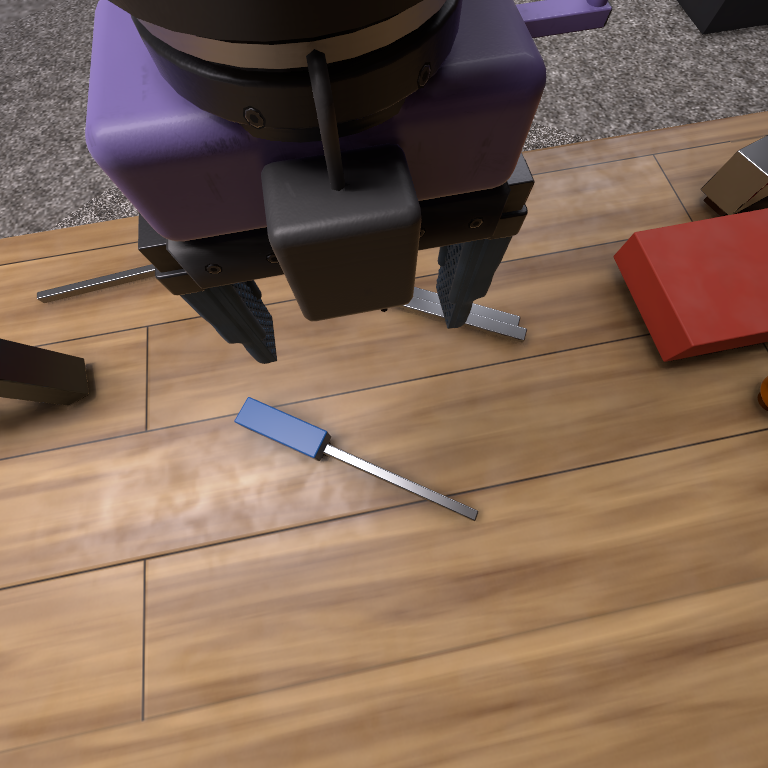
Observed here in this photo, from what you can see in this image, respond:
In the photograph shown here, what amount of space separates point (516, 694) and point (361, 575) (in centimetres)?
17.8

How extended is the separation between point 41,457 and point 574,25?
0.974 metres

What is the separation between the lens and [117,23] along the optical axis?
7.9 cm

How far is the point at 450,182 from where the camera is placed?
0.305 ft

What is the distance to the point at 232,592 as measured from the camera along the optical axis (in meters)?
0.376

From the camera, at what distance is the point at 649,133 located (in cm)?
56.8

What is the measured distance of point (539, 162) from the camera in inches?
21.78

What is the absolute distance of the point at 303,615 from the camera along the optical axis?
0.368 metres

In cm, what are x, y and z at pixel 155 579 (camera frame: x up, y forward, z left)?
(-20.3, 38.1, 23.8)

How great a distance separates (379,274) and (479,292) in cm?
9.4

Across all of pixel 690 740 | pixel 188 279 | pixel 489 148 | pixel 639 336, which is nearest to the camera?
pixel 489 148

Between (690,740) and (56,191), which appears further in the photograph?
(56,191)

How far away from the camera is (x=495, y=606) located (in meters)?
0.367

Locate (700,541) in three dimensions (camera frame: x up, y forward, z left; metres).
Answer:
(-0.165, 0.383, -0.331)

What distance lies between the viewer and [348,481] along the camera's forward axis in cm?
40.9

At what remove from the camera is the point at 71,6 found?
2191mm

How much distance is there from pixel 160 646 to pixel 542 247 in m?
0.643

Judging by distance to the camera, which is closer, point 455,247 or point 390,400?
point 455,247

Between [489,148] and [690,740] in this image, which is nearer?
[489,148]

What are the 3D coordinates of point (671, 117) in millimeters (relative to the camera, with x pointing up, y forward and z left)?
(1320, 1813, -1424)

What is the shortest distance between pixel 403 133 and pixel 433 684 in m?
0.435

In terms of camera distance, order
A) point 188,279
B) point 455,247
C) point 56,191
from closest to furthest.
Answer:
1. point 188,279
2. point 455,247
3. point 56,191

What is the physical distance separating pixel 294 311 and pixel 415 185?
16.12 inches
